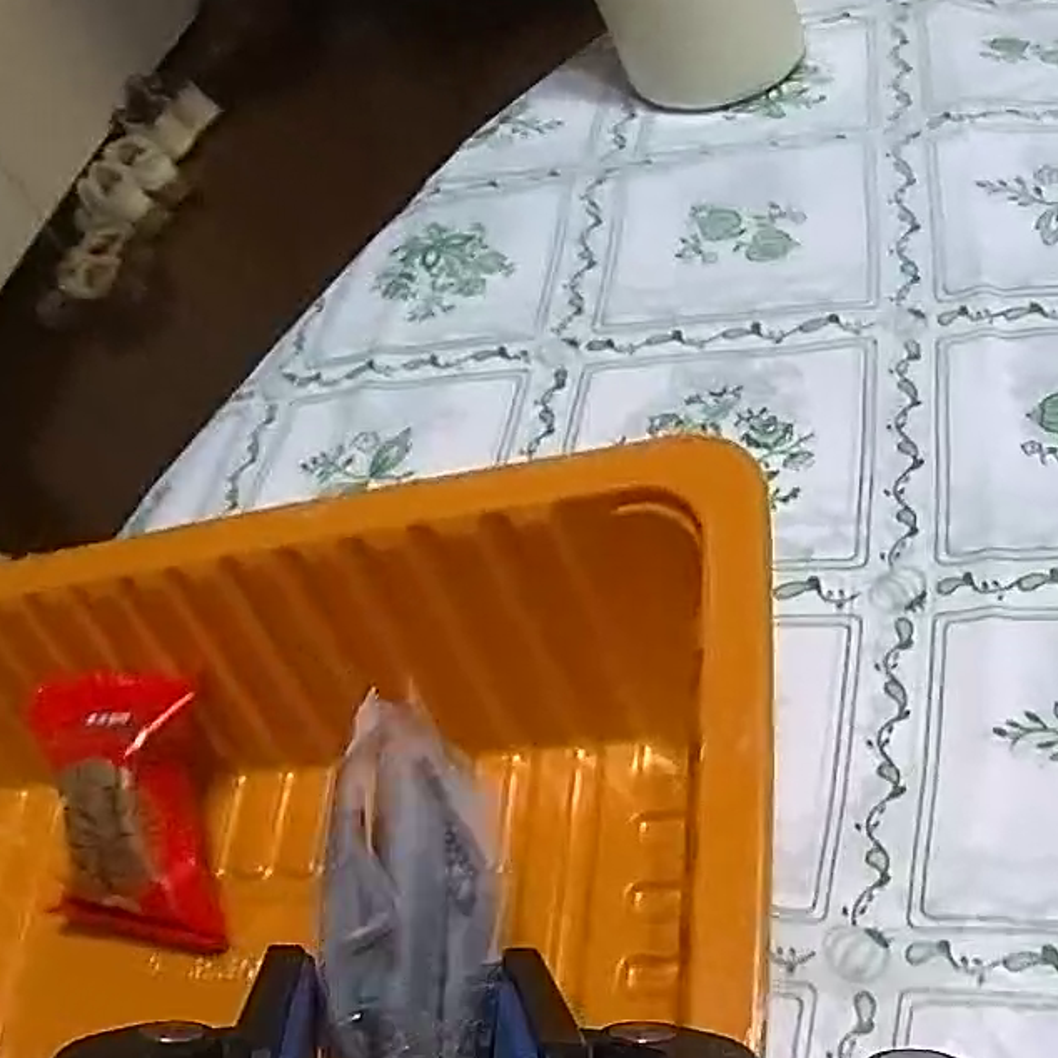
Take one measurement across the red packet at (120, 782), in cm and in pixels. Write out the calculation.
Actual size ≈ 6.4 cm
Opposite edges: (106, 673), (141, 938)
Size in the image = sqrt((141 - 106)^2 + (938 - 673)^2) = 267 px
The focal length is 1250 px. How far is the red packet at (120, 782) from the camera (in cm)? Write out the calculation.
Distance from the camera = focal length * actual size / size in the image = 1250 * 6.4 / 267 = 30.0 cm
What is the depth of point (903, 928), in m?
0.22
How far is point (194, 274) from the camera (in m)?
1.98
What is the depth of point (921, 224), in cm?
31.8
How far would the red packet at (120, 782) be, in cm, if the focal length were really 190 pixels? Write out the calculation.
Distance from the camera = focal length * actual size / size in the image = 190 * 6.4 / 267 = 4.6 cm
